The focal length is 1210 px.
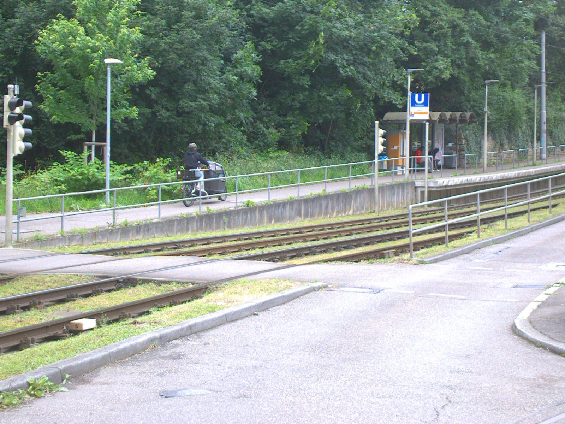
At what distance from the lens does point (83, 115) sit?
3700 cm

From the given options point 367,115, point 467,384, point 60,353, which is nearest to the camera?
point 467,384

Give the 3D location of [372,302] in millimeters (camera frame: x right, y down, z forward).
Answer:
(1113, 1121, 15064)

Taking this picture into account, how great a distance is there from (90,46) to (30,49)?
14.2ft

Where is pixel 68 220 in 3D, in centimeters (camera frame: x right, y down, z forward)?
(-523, 21, 2947)

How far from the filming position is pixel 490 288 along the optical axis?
1677 cm

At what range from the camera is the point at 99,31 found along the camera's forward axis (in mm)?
36517

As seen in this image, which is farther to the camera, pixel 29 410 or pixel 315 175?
pixel 315 175

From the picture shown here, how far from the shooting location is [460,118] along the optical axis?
5598cm

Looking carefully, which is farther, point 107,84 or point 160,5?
point 160,5

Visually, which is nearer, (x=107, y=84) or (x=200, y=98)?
(x=107, y=84)

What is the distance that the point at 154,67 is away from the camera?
3678 cm

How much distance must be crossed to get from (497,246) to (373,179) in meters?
24.1

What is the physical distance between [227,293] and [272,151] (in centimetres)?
3058

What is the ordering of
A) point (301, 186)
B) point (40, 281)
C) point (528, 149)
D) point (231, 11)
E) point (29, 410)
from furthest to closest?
point (528, 149), point (301, 186), point (231, 11), point (40, 281), point (29, 410)

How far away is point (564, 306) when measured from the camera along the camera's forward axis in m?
14.2

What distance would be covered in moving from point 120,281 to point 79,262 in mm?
3372

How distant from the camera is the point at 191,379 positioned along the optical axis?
374 inches

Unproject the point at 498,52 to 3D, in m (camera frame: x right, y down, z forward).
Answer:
(10.32, -7.58, 57.97)

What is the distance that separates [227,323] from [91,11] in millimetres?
25102

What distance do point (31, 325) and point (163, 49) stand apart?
27204 millimetres

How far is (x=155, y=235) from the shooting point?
2906 cm

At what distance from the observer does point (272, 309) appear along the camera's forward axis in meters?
14.2
